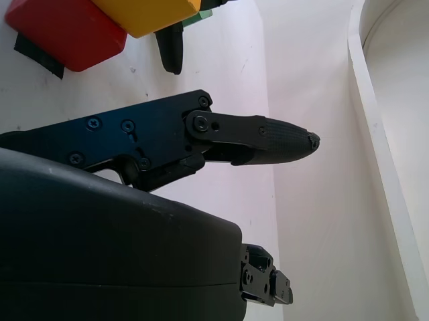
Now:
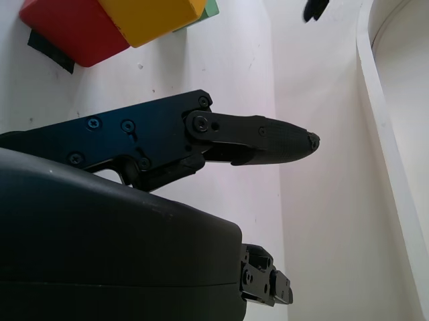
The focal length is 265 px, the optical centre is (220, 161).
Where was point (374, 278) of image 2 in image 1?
[367, 278]
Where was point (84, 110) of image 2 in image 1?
[74, 114]
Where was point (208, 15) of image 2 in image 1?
[201, 17]
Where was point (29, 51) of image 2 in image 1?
[15, 56]
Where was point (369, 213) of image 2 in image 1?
[361, 213]
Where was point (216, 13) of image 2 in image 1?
[209, 15]
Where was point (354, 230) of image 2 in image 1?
[348, 230]
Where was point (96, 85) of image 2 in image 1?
[87, 90]
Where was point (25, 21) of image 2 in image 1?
[11, 24]
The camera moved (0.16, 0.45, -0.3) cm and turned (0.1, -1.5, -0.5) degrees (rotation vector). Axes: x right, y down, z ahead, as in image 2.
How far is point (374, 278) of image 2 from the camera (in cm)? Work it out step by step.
Same point in image 1: (367, 278)
Lens distortion: small
With the camera's turn undone = (367, 278) rotated by (-0.1, 1.5, 0.5) degrees = (375, 282)
Parallax in y = 282 - 278 = 4 px, too small to triangulate
Depth by eye ≈ 51.7 cm
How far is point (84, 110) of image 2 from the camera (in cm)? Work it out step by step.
Same point in image 1: (74, 114)
Lens distortion: small
With the camera's turn undone = (74, 114) rotated by (-0.1, 1.5, 0.5) degrees = (83, 114)
Parallax in y = 114 - 110 = 4 px, too small to triangulate
Depth by eye ≈ 18.1 cm
